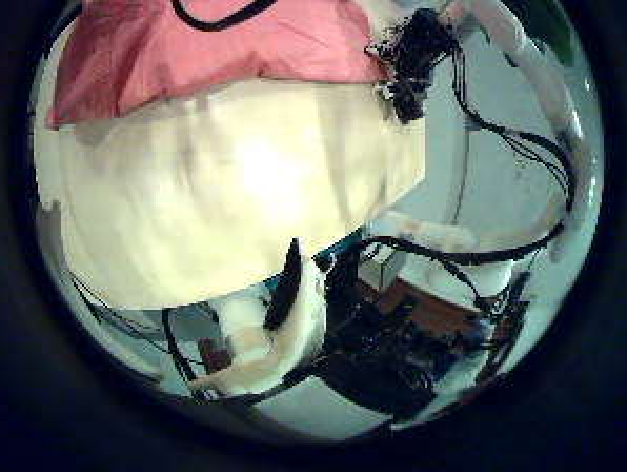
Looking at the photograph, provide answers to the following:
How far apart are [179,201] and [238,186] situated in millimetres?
87

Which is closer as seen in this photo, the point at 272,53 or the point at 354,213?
the point at 272,53

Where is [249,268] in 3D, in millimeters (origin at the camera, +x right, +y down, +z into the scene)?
(-112, 66, 297)

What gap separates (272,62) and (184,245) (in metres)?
0.295

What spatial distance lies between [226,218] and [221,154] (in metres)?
0.093

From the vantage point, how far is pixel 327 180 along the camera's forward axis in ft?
0.965

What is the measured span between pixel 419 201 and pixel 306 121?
125.0 centimetres

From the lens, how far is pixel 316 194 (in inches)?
11.72

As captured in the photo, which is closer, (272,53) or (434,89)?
(272,53)

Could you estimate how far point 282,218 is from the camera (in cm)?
28.0

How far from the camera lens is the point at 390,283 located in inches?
59.37

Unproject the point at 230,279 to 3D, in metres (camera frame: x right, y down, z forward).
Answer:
(-0.144, 0.089, 0.287)

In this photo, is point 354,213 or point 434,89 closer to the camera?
point 354,213

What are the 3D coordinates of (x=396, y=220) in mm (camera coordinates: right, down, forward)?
(240, -29, 448)

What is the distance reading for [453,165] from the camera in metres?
0.770

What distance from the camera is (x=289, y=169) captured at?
0.240 m

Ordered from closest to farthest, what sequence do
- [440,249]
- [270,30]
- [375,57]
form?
[270,30] < [375,57] < [440,249]

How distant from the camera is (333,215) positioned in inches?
13.85

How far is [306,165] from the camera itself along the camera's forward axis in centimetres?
25.3

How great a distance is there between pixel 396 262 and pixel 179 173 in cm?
149.8

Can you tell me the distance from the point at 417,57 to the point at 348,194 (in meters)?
0.329

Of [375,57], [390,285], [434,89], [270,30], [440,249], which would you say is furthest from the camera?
[390,285]

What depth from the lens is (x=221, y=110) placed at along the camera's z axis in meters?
0.141
